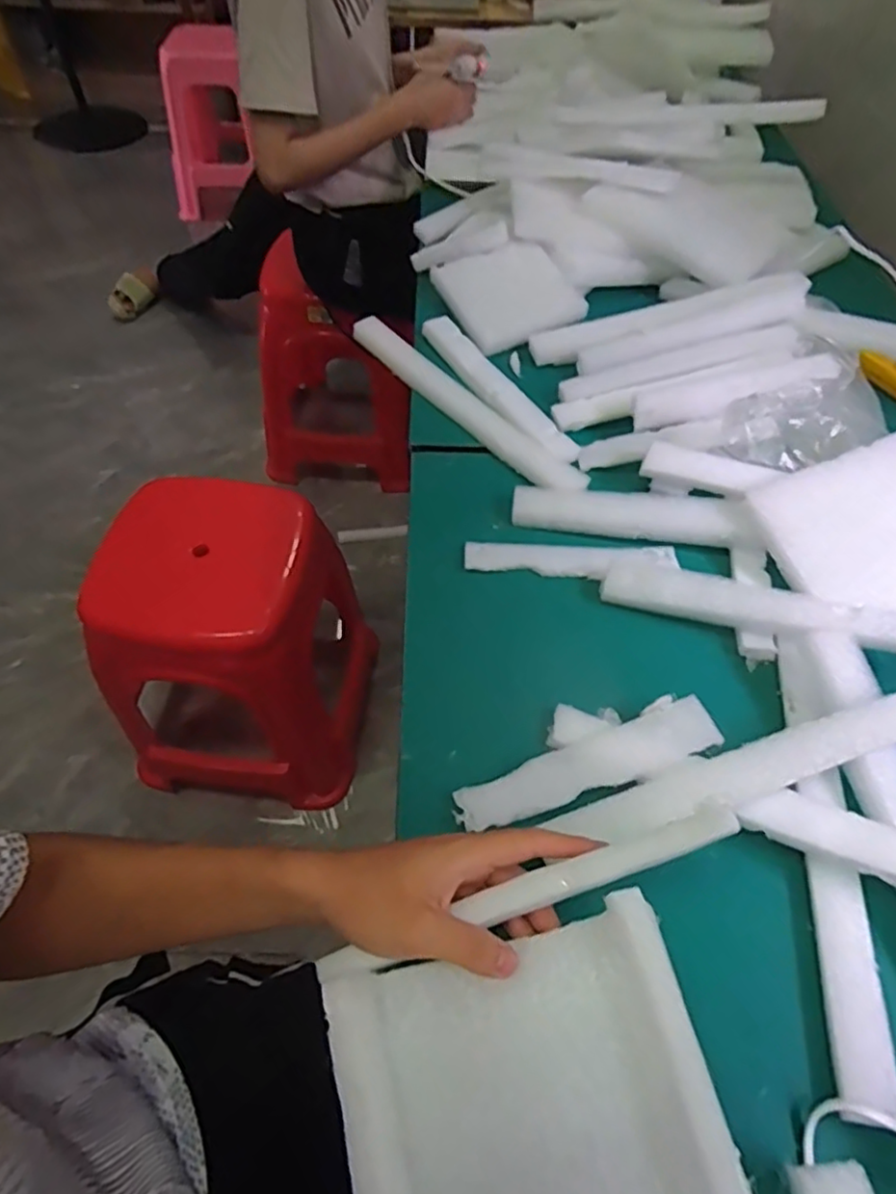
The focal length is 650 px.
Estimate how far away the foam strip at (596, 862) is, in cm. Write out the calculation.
Opposite edges: (459, 919), (734, 817)
Real span ≈ 15.6 cm
Apparent span = sqrt((734 - 459)^2 + (919 - 817)^2) = 293 px
Distance = focal length * real span / apparent span = 650 * 15.6 / 293 = 34.6 cm
